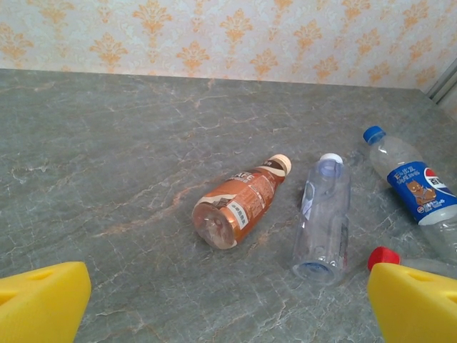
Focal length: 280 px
> is the brown bottle over 1.6 inches wide
A: No
B: Yes
B
